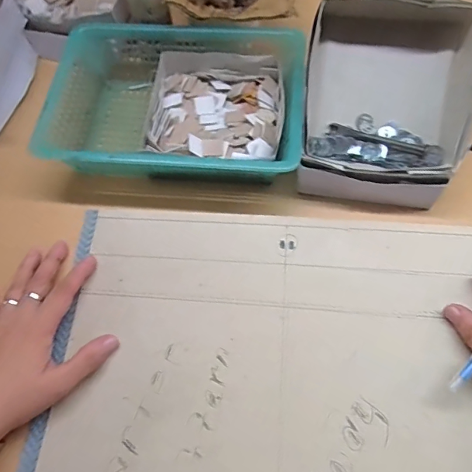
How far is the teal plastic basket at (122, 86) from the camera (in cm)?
43.7
